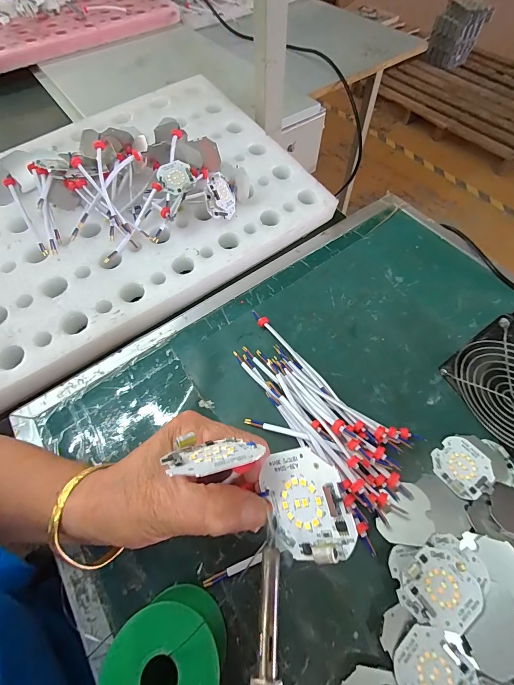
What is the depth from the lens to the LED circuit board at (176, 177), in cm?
44.1
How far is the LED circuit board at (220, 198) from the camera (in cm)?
43.1
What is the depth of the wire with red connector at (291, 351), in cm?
37.1
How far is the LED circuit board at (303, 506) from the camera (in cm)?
15.5
